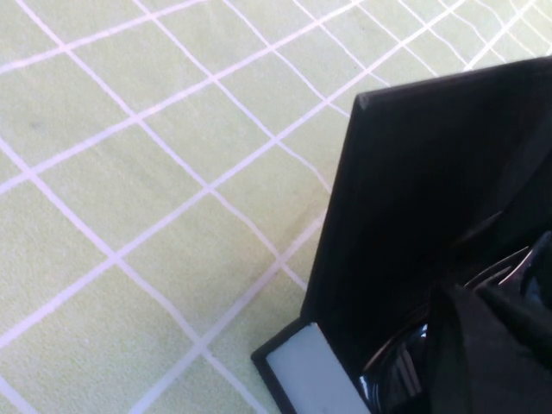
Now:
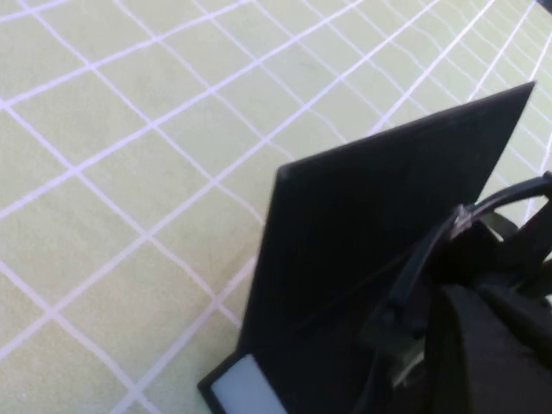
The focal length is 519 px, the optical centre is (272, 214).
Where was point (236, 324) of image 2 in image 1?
[301, 286]
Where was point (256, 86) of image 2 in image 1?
[317, 47]
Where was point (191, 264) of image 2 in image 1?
[255, 220]
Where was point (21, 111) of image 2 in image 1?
[82, 55]
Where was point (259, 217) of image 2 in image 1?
[322, 179]
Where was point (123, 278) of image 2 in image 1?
[186, 229]
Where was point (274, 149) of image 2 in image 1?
[336, 111]
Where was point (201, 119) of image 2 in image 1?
[262, 76]
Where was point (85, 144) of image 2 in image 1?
[147, 93]
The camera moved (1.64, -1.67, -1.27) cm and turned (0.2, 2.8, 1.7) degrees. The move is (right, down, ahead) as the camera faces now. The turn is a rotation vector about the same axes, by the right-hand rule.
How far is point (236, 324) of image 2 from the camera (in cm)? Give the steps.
Match in image 1: (301, 286)
Lens distortion: small
Without the rotation = (301, 286) rotated by (-0.2, -2.8, -1.7) degrees = (278, 287)
Disparity in x = 278 - 236 = 42 px
Pixels from centre = 278 - 272 = 6 px
Depth = (focal length × move right - pixels from centre × move ahead) / disparity = (519 × 1.64 - 6 × (-1.27)) / 42 = (851.16 - (-7.62)) / 42 = 858.78 / 42 = 20.4 cm
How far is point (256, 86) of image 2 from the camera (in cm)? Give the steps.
Match in image 1: (317, 47)
Lens distortion: small
Without the rotation = (317, 47) rotated by (-0.2, -2.8, -1.7) degrees = (287, 49)
Disparity in y = 49 - 86 = -37 px
Pixels from centre = 49 - 214 = -165 px
Depth = (focal length × move down - pixels from centre × move ahead) / disparity = (519 × (-1.67) - (-165) × (-1.27)) / (-37) = (-866.73 - 209.55) / (-37) = -1076.28 / (-37) = 29.1 cm
